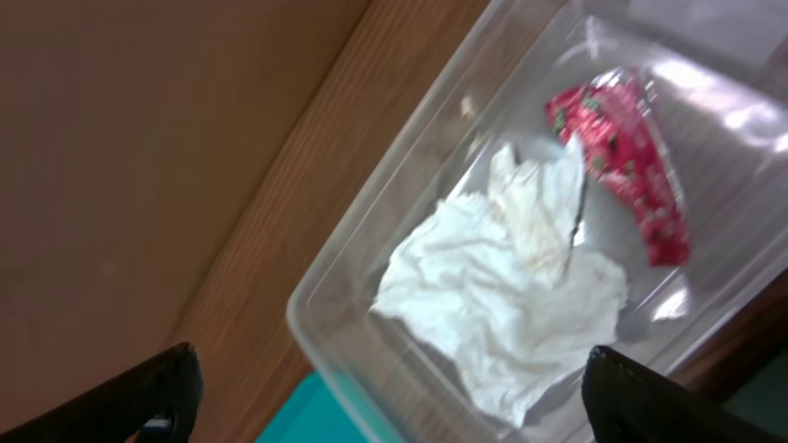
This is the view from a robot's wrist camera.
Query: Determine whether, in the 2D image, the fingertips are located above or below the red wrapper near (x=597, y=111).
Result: Below.
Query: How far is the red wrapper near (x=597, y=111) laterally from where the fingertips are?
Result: 14.1 cm right.
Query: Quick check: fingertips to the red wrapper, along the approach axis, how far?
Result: 20.9 cm.
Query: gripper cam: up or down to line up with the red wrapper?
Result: Up.
